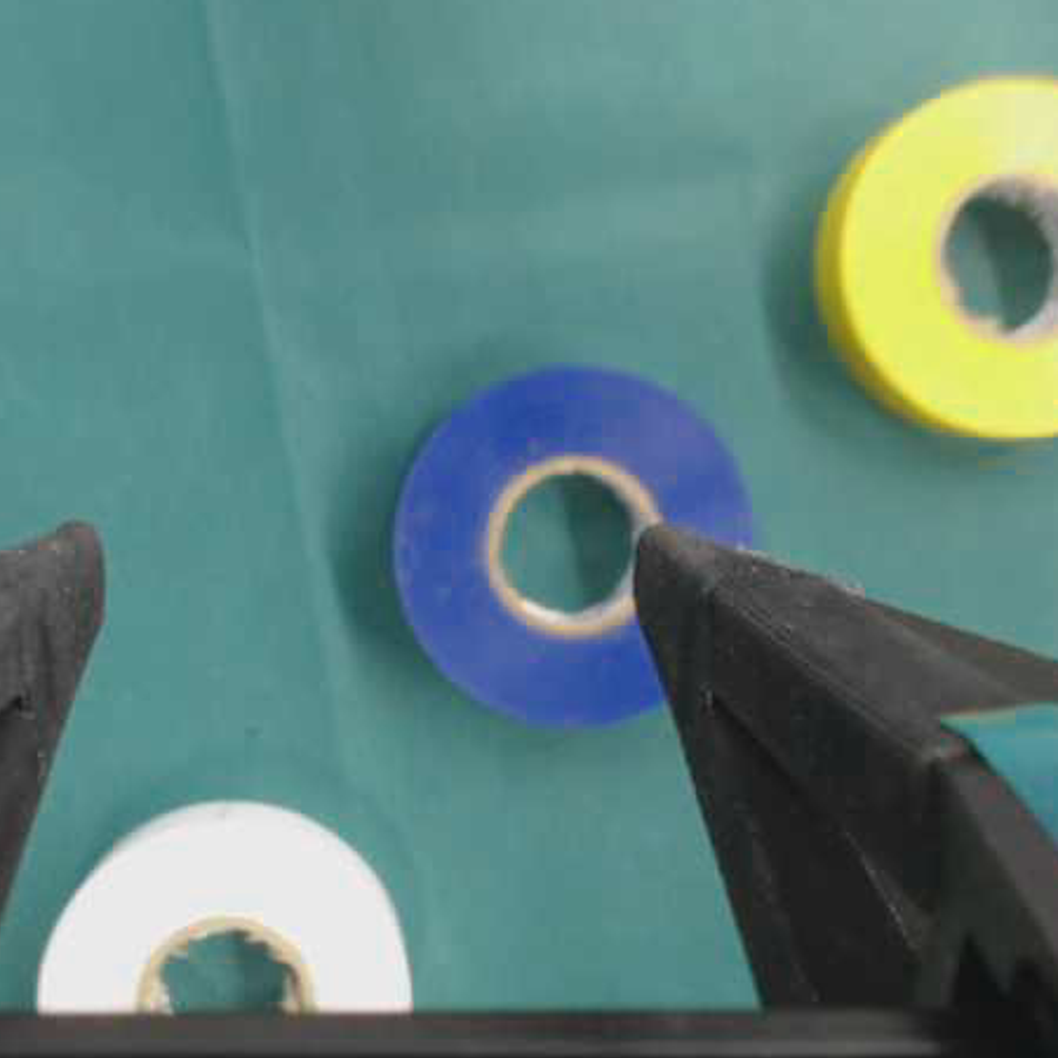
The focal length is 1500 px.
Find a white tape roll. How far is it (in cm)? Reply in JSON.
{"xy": [259, 871], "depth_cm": 30.8}
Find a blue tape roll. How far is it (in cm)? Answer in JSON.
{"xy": [534, 664], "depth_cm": 30.9}
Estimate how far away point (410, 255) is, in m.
0.326
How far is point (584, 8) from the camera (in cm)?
32.6
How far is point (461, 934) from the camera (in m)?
0.327
